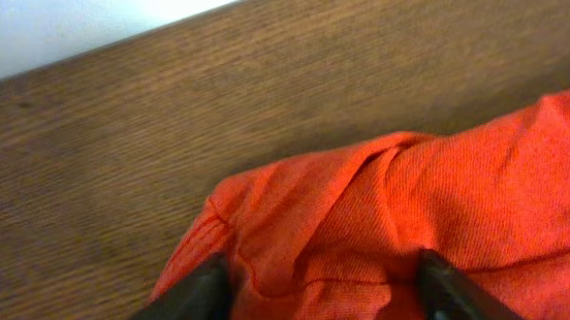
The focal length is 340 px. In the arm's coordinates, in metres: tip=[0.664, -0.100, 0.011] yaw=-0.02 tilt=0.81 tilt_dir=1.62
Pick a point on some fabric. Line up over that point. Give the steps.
Fabric: at (521, 194)
Where the gripper would land: (323, 268)
Gap right in the picture ≈ 0.057 m
Gap up in the picture ≈ 0.020 m
Picture right, in the arm's axes = (cos(yaw), sin(yaw)) = (cos(-0.02), sin(-0.02)) = (1.000, -0.020)
Picture up, in the arm's axes = (-sin(yaw), cos(yaw)) = (0.020, 1.000)
Move = gap right × picture right + gap up × picture up = 0.057 × (1.000, -0.020) + 0.020 × (0.020, 1.000) = (0.057, 0.019) m
Target = tip + move = (0.664, -0.100) + (0.057, 0.019) = (0.721, -0.081) m
Distance to move = √(0.057² + 0.019²) = 0.060 m
Lined up before the move (within 0.02 m)? 0.060 ≥ 0.02, so no
